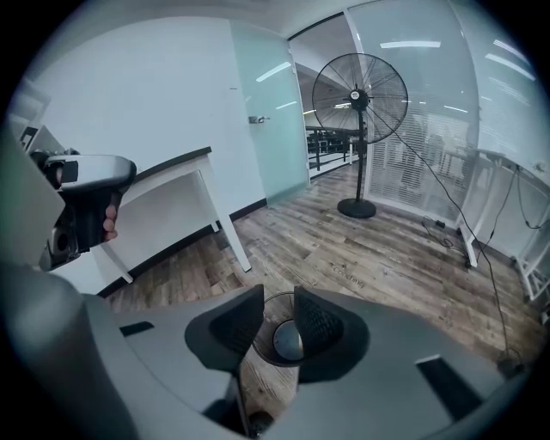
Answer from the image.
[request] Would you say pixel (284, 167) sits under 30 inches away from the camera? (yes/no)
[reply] No
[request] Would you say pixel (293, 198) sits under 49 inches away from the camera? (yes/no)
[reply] No
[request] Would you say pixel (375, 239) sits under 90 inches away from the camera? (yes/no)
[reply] Yes
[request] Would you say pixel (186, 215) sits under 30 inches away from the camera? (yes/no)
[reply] No
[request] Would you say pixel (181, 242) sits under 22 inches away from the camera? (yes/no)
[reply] No
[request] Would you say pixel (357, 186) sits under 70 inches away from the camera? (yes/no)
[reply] Yes
